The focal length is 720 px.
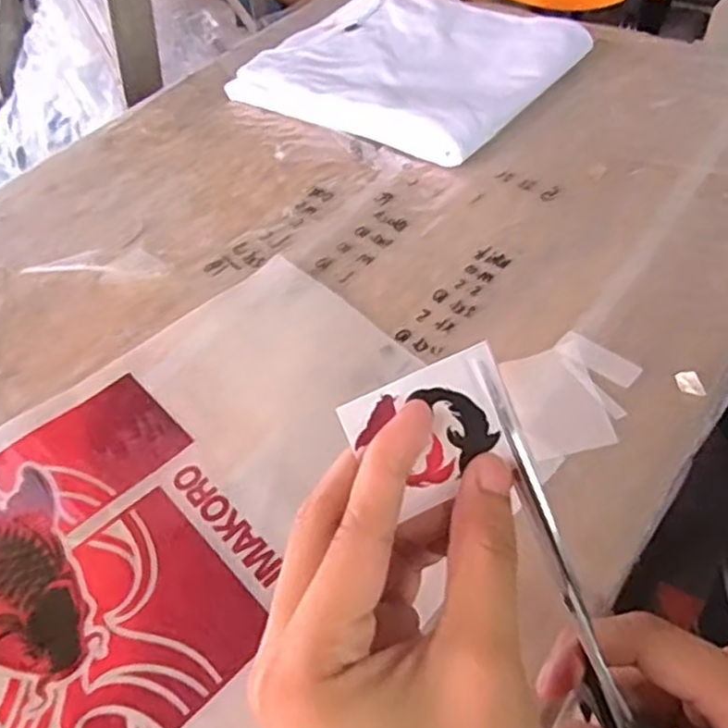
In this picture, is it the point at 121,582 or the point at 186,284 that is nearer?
the point at 121,582

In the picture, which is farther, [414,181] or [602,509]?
[414,181]

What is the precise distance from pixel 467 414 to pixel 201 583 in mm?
191

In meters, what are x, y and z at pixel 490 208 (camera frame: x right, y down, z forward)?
(0.092, -0.113, 0.509)

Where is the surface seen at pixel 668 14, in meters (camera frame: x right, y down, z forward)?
(0.494, -0.568, 1.098)

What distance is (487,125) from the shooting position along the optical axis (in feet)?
1.780

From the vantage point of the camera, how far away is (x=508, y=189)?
1.709ft

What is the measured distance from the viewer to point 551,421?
15.14 inches

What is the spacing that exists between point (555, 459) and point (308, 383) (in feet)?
0.492

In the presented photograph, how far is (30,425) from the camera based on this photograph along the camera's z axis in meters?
0.437

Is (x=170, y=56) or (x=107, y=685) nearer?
(x=107, y=685)

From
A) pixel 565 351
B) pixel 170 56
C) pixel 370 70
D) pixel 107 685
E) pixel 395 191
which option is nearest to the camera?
pixel 107 685

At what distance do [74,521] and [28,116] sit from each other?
1206mm

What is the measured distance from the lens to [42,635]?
0.354 meters

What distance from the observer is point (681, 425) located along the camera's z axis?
370mm

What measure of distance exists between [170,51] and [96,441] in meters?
1.096

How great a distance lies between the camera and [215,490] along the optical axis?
1.275 ft

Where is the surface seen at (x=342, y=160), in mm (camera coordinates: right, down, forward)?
(-17, -163, 567)

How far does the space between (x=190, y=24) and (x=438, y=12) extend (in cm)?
79.0

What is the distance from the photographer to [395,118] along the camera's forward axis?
0.557 meters

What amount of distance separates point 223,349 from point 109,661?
0.181 m

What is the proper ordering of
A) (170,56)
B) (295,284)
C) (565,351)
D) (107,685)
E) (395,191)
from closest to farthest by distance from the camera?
(107,685) → (565,351) → (295,284) → (395,191) → (170,56)

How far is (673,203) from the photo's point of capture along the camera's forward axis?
48.3cm
